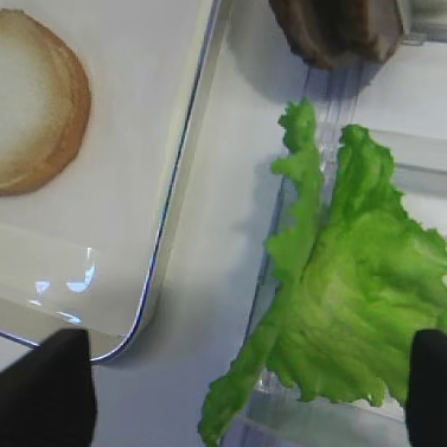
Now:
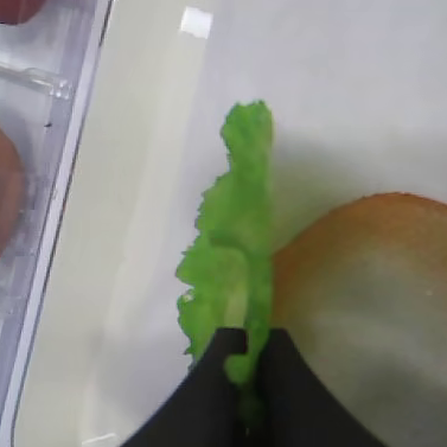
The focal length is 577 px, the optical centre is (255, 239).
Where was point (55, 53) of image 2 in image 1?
out of view
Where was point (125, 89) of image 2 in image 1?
out of view
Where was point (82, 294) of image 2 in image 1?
out of view
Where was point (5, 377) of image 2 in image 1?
out of view
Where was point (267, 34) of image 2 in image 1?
out of view
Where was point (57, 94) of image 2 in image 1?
out of view
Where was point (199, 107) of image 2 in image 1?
out of view
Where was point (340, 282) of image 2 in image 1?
out of view
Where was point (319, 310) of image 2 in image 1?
out of view
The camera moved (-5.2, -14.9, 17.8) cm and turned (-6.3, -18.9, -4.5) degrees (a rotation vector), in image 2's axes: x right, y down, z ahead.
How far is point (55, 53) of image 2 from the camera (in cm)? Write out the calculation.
Match in image 1: out of view, so can't triangulate
Depth by eye ≈ 26.0 cm
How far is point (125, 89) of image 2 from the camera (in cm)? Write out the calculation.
Match in image 1: out of view, so can't triangulate
Depth by eye ≈ 20.1 cm
